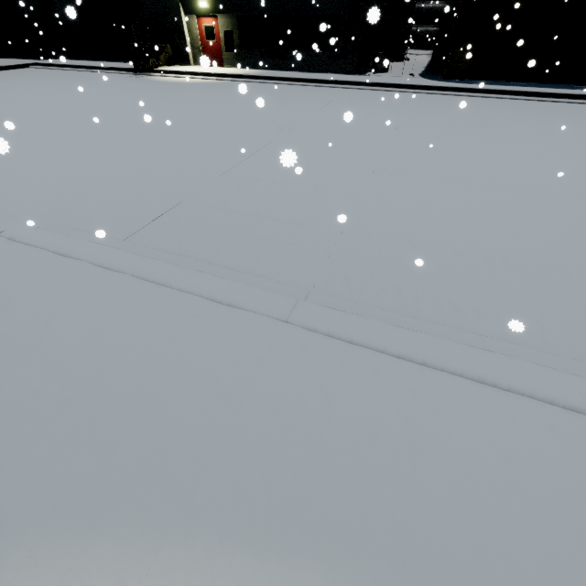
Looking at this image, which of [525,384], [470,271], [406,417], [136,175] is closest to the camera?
[406,417]

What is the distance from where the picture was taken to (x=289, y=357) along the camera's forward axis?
8.46ft

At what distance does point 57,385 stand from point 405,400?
2.78 metres

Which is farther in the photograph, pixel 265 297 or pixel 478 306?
pixel 478 306

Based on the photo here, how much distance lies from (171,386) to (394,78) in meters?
18.4

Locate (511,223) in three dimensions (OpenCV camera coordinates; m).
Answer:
(3.59, -1.14, 4.81)

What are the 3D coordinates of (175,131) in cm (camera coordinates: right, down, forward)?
(-353, -484, 878)

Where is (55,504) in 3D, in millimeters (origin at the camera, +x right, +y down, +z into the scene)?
(-1450, 1294, 1788)

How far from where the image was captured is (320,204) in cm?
529

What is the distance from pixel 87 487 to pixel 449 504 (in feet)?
7.40

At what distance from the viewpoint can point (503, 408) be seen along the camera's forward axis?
7.30ft

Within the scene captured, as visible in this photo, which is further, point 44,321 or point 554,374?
point 44,321

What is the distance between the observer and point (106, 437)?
2078 millimetres

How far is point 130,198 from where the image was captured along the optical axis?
18.0 feet

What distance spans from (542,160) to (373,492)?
8671 mm

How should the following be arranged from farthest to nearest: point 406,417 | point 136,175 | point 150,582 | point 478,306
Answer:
point 136,175 → point 478,306 → point 406,417 → point 150,582

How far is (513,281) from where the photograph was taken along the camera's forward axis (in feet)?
12.2

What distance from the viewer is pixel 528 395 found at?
2.30 m

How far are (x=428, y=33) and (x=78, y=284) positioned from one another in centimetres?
4139

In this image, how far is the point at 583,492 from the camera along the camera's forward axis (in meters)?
1.84

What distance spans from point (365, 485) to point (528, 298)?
122 inches

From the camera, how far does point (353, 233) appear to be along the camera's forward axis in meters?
4.56

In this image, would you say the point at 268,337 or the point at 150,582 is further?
the point at 268,337
